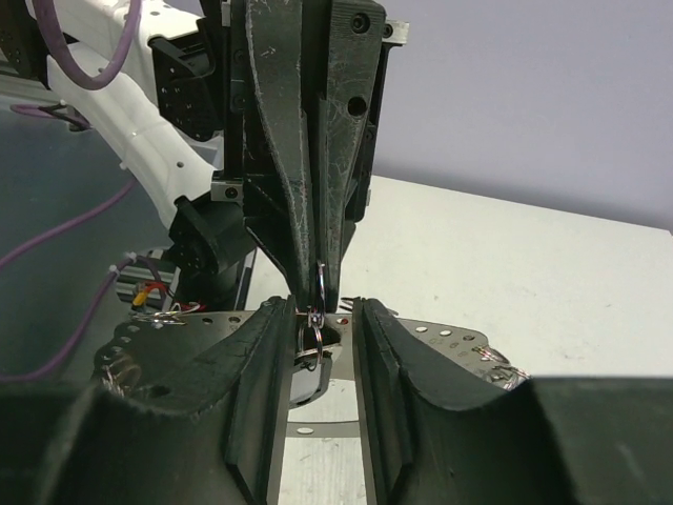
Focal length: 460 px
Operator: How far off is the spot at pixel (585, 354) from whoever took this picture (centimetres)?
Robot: 60.2 cm
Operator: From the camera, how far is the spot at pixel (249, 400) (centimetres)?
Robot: 8.2 cm
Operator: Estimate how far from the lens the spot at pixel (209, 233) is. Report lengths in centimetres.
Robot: 42.2 cm
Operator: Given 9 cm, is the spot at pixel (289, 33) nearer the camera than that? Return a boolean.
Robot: False
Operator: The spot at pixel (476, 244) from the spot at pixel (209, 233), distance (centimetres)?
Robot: 42.7 cm
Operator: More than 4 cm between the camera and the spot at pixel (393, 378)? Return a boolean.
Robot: True
